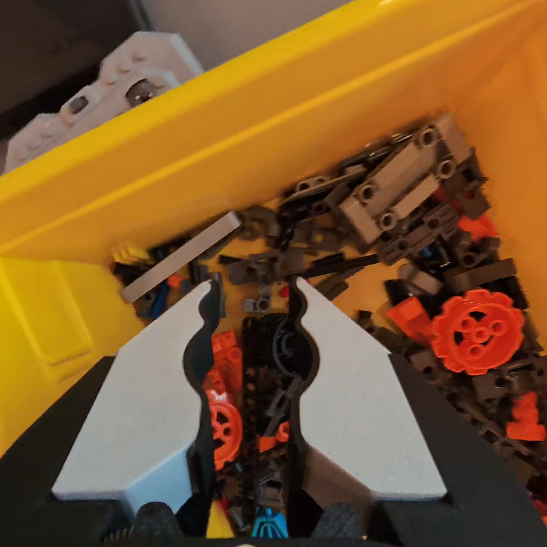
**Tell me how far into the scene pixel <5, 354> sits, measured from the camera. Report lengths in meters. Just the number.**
0.108

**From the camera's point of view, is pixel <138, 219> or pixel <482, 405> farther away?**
pixel <482, 405>

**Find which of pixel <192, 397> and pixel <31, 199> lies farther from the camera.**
pixel <31, 199>

